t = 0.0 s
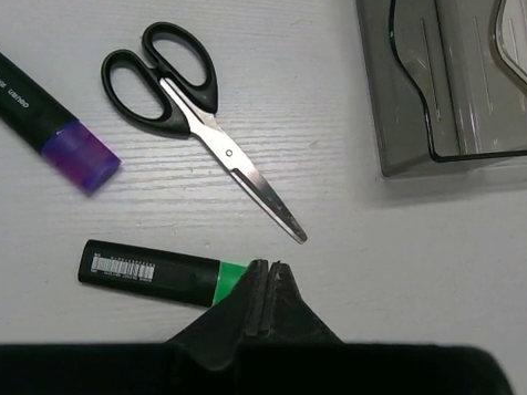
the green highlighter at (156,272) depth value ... 23.7 centimetres.
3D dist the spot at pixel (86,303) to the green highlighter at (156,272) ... 4.3 centimetres.
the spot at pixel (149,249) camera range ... 24.2 centimetres.
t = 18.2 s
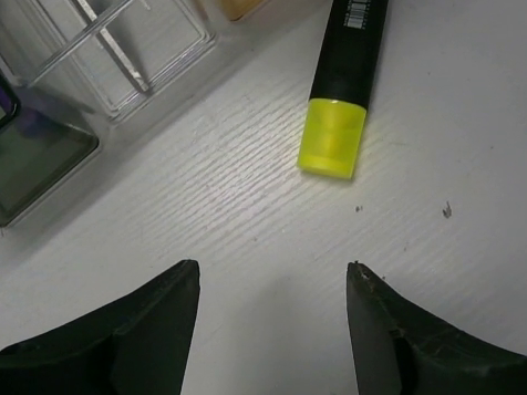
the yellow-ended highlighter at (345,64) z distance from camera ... 19.7 centimetres.
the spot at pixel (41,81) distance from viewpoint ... 17.0 centimetres.
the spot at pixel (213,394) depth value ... 20.7 centimetres.
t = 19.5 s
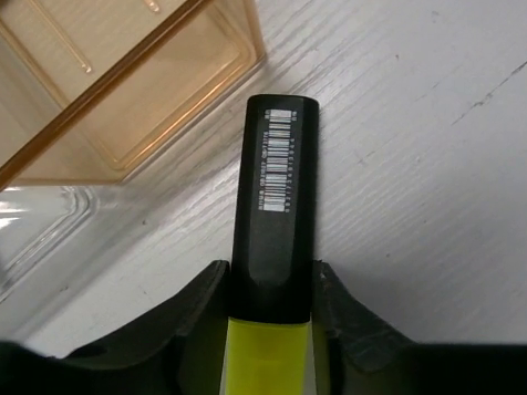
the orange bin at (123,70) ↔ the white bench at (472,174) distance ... 11.4 centimetres.
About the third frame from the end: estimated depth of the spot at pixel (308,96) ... 28.8 centimetres.
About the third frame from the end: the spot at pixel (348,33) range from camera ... 30.1 centimetres.
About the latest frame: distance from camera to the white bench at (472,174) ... 14.5 centimetres.
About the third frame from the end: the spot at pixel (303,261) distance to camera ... 27.0 centimetres.
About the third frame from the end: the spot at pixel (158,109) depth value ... 26.4 centimetres.
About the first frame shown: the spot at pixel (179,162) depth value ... 26.3 centimetres.
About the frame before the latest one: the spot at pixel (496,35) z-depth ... 20.0 centimetres.
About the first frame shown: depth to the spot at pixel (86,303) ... 24.0 centimetres.
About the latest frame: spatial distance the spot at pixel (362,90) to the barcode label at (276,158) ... 4.0 centimetres.
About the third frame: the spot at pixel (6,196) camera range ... 16.3 centimetres.
